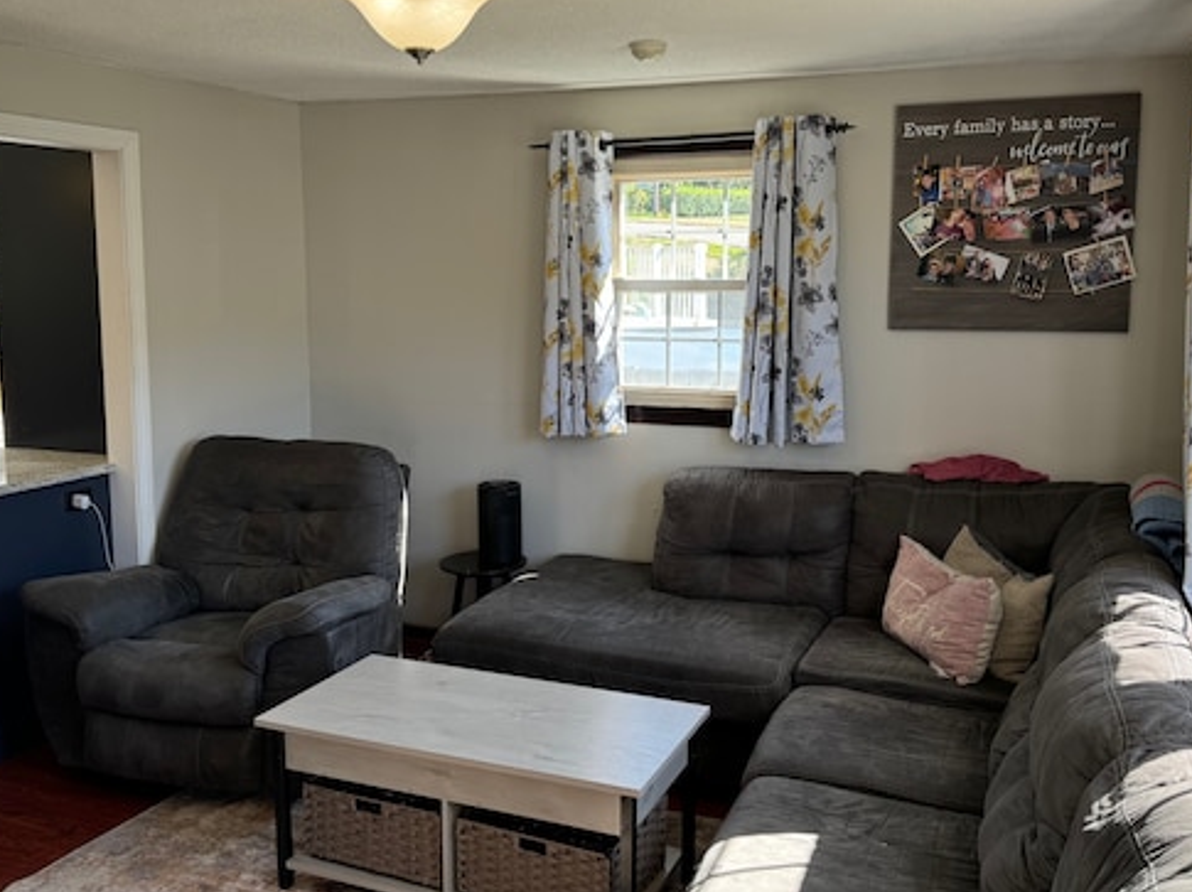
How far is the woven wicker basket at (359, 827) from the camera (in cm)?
276.4
